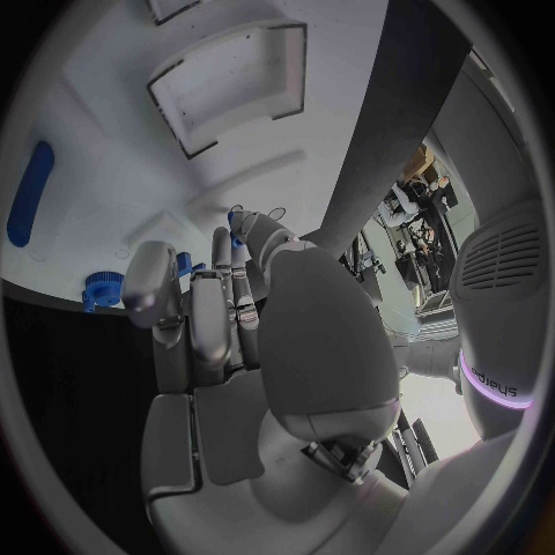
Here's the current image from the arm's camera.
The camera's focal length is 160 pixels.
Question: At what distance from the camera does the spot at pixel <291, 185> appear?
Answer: approx. 145 millimetres

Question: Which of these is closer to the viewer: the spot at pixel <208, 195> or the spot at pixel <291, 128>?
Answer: the spot at pixel <291, 128>

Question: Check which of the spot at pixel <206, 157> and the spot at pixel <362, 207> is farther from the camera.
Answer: the spot at pixel <362, 207>

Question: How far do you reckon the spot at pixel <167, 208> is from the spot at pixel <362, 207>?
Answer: approx. 321 millimetres

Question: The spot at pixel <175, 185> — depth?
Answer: approx. 93 millimetres

